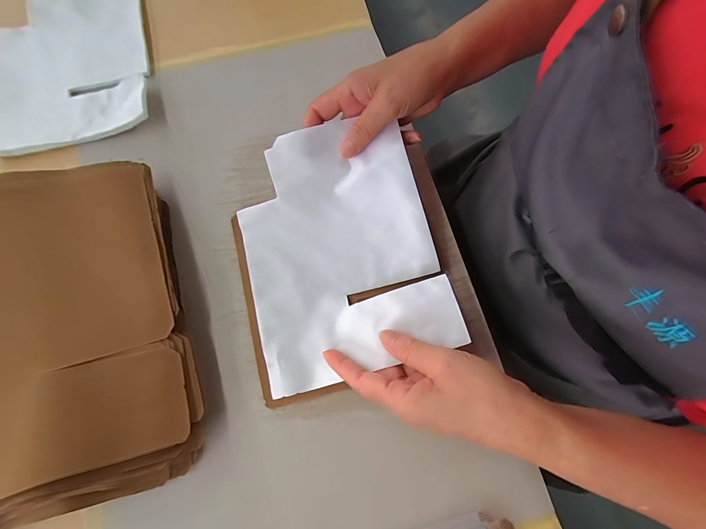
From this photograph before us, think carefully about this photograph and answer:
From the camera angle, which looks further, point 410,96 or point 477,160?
point 477,160

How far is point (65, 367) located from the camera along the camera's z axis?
0.250 meters

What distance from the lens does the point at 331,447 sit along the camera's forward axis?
28.3 cm

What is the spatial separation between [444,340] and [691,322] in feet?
0.466

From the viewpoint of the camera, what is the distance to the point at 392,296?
28.7 cm

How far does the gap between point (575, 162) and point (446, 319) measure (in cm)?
14.3

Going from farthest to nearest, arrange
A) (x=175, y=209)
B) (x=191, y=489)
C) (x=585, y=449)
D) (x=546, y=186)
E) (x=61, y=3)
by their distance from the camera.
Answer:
1. (x=61, y=3)
2. (x=175, y=209)
3. (x=191, y=489)
4. (x=546, y=186)
5. (x=585, y=449)

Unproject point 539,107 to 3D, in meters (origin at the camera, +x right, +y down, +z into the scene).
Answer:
(0.137, -0.116, 0.241)

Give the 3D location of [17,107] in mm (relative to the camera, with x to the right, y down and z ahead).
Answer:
(-367, -171, 357)

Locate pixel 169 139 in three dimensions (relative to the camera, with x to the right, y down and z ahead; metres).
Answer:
(-0.215, -0.147, 0.383)

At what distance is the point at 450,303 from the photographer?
27.0cm

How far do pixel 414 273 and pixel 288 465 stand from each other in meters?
0.202

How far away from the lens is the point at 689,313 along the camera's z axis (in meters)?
0.175

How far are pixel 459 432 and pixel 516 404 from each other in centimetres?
4.0

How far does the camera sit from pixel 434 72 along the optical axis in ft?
0.923

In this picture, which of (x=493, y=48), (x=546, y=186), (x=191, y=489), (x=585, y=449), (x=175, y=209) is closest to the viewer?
(x=585, y=449)

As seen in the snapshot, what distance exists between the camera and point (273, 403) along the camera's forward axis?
286 millimetres

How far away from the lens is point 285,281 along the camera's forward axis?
31.6 cm

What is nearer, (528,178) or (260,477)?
(528,178)

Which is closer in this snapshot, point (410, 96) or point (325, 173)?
point (410, 96)

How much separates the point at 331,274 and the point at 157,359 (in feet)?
0.536

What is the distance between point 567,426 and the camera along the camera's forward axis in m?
0.194

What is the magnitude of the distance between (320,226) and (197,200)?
0.460 feet
